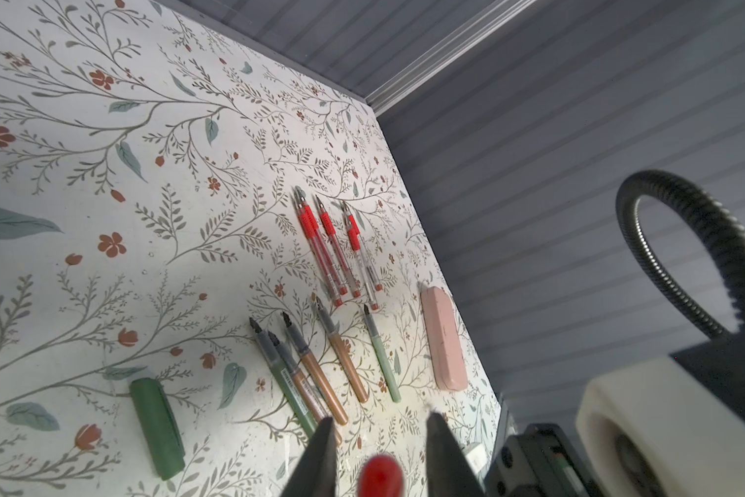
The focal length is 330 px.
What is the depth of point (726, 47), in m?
0.557
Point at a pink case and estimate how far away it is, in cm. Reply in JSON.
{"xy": [443, 338], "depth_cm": 55.3}
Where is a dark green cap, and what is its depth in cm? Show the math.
Pixel: (157, 426)
Edge pixels: (143, 378), (175, 474)
Size in pixels = √((175 - 143)² + (474 - 378)²) = 101 px
Actual size ≈ 5.7 cm
Depth = focal length × actual size / size in pixels = 330 × 5.7 / 101 = 18.6 cm
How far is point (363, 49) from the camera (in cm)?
63.9
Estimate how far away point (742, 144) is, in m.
0.563
